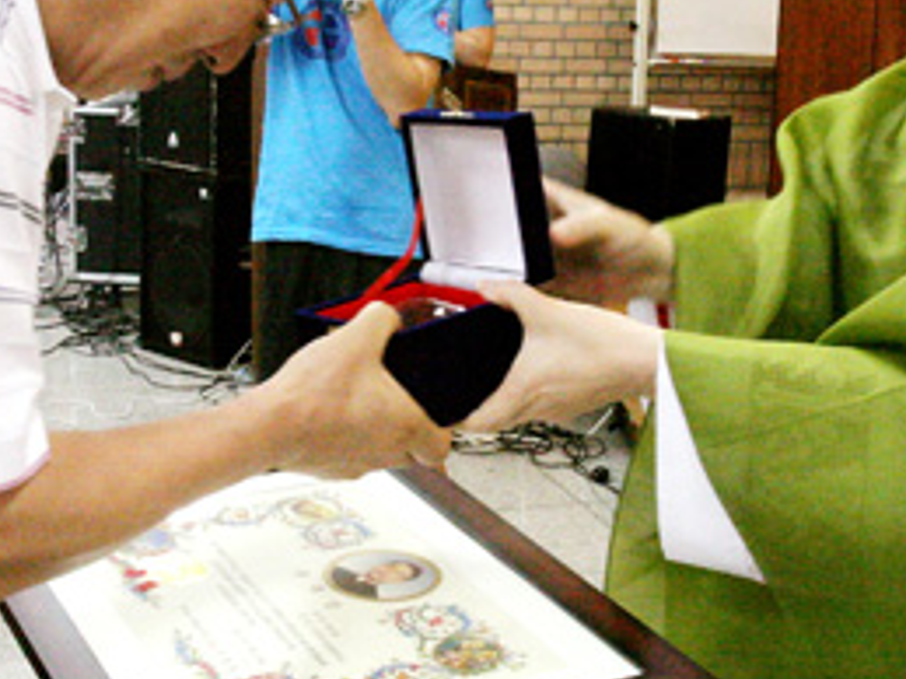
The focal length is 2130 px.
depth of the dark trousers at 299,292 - 2.5 metres
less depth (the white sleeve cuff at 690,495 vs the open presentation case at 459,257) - The white sleeve cuff
